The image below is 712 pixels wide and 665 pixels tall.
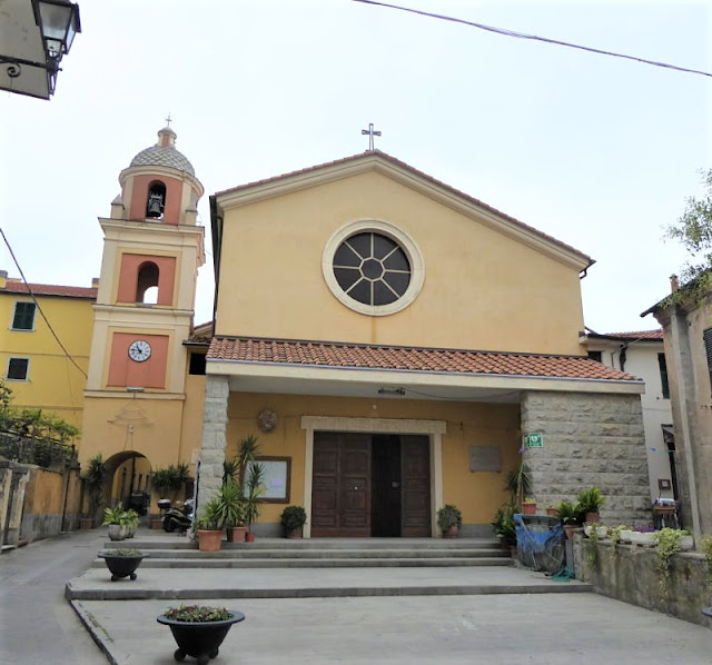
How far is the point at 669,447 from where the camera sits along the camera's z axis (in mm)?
17594

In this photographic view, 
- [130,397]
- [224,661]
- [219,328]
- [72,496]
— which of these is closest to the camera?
[224,661]

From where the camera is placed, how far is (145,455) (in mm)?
23031

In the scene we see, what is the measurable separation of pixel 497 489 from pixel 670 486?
6.03 meters

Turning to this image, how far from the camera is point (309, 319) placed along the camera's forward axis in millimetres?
14094

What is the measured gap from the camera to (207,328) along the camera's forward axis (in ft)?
86.5

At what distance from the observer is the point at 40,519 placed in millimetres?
15617

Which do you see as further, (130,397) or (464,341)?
(130,397)

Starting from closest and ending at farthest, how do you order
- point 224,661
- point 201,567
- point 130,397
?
point 224,661 < point 201,567 < point 130,397

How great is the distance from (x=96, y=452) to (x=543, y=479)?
1641 cm

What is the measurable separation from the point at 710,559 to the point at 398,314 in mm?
8513

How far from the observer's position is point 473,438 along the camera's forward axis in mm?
14672

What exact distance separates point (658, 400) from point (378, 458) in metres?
8.43

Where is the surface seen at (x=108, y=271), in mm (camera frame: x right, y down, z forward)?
(-9409, -2305, 24375)

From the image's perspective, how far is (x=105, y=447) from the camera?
22.7 metres

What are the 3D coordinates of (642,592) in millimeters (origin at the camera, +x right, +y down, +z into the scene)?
(3734, 3386, 8359)

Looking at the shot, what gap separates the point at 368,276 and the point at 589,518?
7064 millimetres

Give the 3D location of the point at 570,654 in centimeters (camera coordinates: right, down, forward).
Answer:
(202, 303, 604)

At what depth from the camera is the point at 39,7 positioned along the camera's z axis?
451 centimetres

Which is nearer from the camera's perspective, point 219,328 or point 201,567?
point 201,567

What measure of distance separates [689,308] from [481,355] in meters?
4.39

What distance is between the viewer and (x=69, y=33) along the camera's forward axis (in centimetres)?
471

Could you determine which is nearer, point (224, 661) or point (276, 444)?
point (224, 661)
